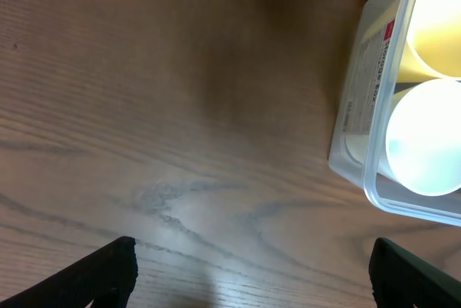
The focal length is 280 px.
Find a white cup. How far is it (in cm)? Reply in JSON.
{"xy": [437, 138], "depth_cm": 19.2}
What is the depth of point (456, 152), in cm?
18.9
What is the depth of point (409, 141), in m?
0.190
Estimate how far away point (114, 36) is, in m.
0.238
